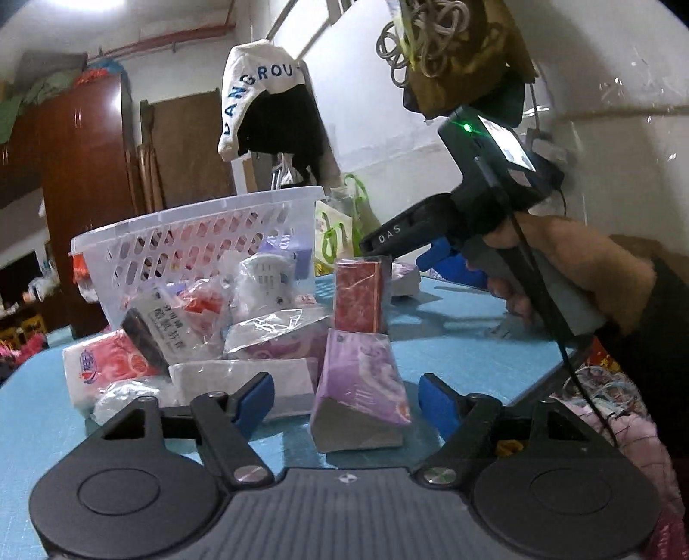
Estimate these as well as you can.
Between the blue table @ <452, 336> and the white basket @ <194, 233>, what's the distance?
9.8 inches
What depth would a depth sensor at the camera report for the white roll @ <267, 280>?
8.9 inches
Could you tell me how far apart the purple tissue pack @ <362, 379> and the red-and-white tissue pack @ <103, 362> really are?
7.2 inches
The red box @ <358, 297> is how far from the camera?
9.8 inches
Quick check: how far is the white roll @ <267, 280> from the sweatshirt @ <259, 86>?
51.9 inches
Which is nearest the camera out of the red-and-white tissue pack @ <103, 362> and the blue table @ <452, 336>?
the red-and-white tissue pack
